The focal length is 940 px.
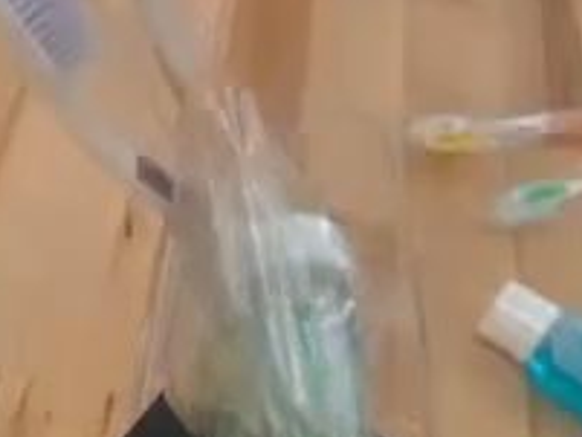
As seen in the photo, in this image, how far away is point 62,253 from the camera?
13.10 inches

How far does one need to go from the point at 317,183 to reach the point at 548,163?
0.343ft

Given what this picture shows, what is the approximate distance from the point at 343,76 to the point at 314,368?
0.354 metres

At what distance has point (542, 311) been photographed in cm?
34.1

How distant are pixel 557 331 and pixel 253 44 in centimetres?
18.7

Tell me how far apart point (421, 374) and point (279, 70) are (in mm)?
160

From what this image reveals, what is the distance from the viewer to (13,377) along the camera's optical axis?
0.970 feet

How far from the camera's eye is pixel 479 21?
0.478m

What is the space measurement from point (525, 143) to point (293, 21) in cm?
11.9

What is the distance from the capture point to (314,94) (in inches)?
16.50

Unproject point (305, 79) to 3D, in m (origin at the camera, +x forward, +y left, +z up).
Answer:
(0.424, -0.005, 0.062)

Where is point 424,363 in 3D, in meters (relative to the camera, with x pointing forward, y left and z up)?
(0.336, -0.045, -0.051)

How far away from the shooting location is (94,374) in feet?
0.995

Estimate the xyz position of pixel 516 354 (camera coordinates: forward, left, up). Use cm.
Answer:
(34.0, -7.7, -4.8)

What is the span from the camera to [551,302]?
0.367m

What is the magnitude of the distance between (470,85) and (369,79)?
0.047 metres

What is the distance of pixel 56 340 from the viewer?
1.015 ft

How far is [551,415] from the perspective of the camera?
13.11 inches
